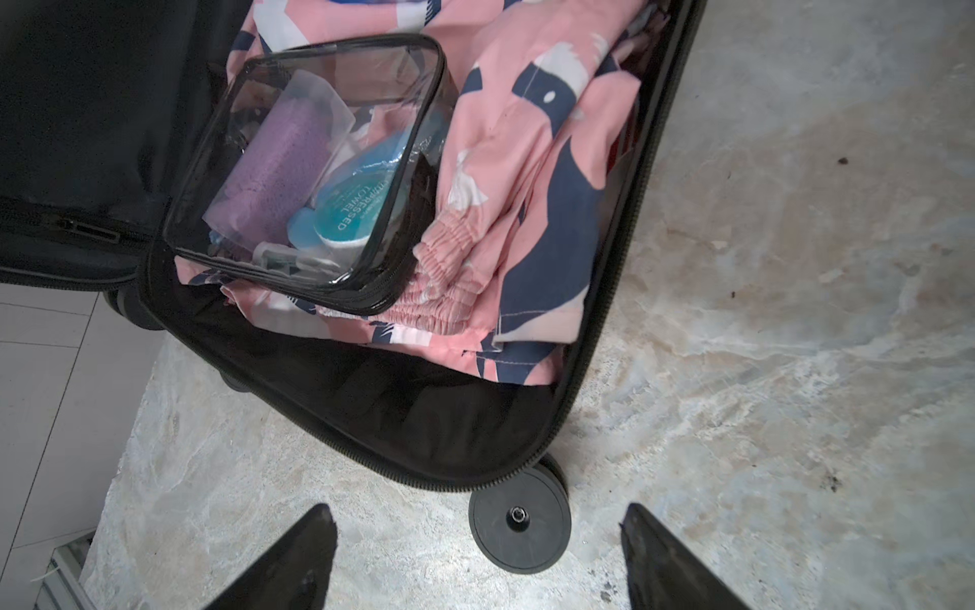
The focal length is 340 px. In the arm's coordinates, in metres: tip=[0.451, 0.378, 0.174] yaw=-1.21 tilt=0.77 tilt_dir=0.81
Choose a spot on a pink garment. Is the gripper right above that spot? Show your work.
Pink garment: at (532, 174)
Going straight down, the gripper lands at: (540, 462)
Error right in the picture ≈ 0.017 m (measured parallel to the ground, though from here the point appears left of the landing spot)
Error up in the picture ≈ 0.116 m
Picture right, in the arm's axes = (cos(yaw), sin(yaw)) = (cos(-1.21), sin(-1.21)) = (0.353, -0.936)
Picture up, in the arm's axes = (-sin(yaw), cos(yaw)) = (0.936, 0.353)
Move = error right × picture right + error up × picture up = 0.017 × (0.353, -0.936) + 0.116 × (0.936, 0.353) = (0.115, 0.025) m
New position = tip + move = (0.451, 0.378) + (0.115, 0.025) = (0.566, 0.403) m
Distance to move = √(0.115² + 0.025²) = 0.118 m
Lined up (within 0.02 m)? 0.118 ≥ 0.02, so no
